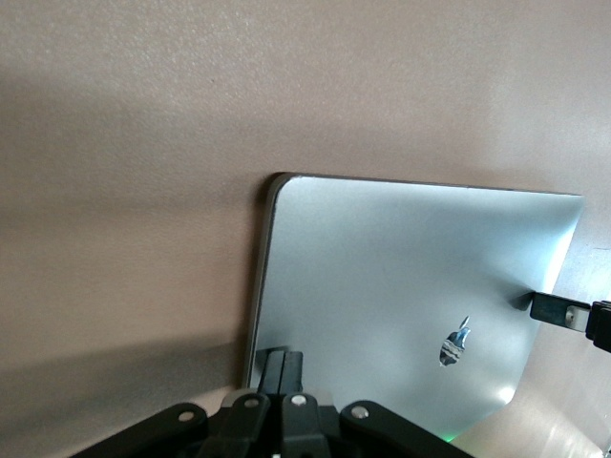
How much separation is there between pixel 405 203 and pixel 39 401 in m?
0.163

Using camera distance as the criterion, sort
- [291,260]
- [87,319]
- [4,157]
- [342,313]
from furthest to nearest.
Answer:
[342,313] → [291,260] → [87,319] → [4,157]

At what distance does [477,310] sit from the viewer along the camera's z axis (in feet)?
0.866

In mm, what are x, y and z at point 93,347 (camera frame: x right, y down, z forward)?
(-72, 38, 123)

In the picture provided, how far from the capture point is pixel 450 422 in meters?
0.301

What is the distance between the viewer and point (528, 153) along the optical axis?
252mm

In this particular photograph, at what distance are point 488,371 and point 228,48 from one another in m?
0.319

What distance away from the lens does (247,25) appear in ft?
0.388

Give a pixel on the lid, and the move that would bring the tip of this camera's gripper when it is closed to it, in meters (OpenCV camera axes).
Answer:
(401, 286), offset (0.061, -0.033, 0.036)

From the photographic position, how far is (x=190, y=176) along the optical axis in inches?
4.86

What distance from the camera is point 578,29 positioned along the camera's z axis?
238mm

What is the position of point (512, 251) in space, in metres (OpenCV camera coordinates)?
(0.147, 0.013, 0.265)

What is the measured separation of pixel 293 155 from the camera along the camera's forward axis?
144 millimetres

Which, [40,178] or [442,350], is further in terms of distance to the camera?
[442,350]

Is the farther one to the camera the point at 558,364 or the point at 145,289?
the point at 558,364

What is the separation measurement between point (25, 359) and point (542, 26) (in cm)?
29.3

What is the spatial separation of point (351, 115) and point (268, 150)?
41 mm

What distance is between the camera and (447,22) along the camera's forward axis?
0.169 m
